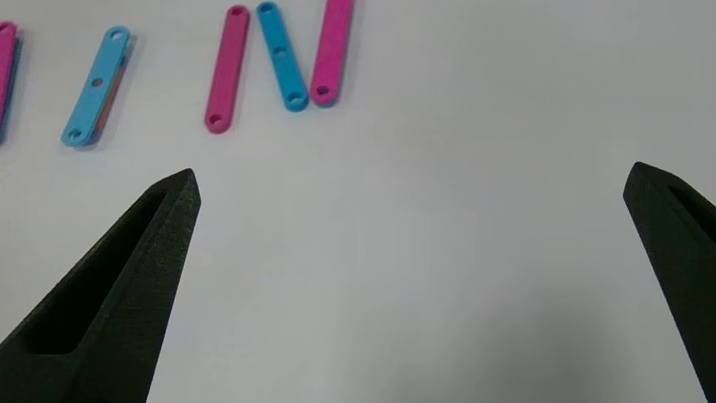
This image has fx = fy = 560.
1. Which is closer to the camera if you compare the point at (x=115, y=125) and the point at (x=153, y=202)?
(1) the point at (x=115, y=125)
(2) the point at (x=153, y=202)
2
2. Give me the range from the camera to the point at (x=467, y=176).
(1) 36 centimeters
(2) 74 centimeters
1
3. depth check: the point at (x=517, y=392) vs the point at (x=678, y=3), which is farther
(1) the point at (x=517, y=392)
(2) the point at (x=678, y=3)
2
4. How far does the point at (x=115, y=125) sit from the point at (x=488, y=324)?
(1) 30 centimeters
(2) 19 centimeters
1
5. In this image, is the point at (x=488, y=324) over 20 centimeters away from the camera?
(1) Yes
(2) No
1
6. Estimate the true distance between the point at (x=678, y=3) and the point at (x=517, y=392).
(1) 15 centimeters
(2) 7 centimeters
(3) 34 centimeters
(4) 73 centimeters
3
